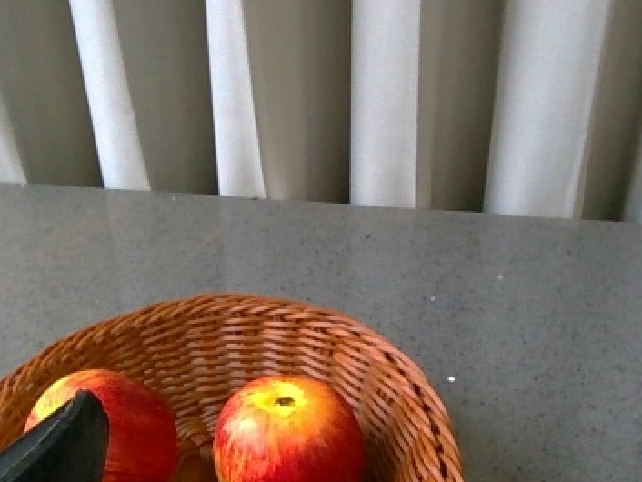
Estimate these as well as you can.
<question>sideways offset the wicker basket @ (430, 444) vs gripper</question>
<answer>Something like 3.8cm to the right.</answer>
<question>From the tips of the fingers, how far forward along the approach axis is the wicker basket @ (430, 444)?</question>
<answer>I'd say 16.7cm.</answer>
